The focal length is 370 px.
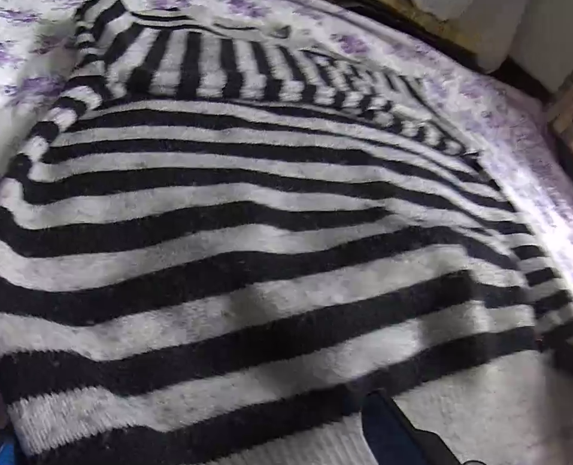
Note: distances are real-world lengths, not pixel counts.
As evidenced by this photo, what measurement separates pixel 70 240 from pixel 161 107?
0.353 ft

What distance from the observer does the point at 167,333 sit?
107 mm

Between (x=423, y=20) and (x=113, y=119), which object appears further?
(x=423, y=20)

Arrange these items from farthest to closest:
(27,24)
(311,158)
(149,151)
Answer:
(27,24), (311,158), (149,151)

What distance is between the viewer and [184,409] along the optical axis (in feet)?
0.312

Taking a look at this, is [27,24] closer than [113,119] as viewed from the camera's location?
No

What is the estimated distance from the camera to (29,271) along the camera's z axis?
0.102m

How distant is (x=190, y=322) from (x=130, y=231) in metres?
0.044

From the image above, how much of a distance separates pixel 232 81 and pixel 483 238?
185 mm

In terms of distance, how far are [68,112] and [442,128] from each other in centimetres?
35.2

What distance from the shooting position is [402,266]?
0.480ft

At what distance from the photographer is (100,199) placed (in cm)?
13.3

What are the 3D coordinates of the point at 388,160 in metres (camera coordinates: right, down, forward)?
(0.070, -0.050, 0.242)

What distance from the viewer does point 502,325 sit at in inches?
6.68

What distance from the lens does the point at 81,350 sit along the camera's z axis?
3.67 inches

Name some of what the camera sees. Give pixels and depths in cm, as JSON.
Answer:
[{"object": "striped sweater", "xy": [245, 258], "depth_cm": 12.8}]

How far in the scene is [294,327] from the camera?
118 mm

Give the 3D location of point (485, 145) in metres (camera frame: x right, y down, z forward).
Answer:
(0.303, -0.139, 0.486)
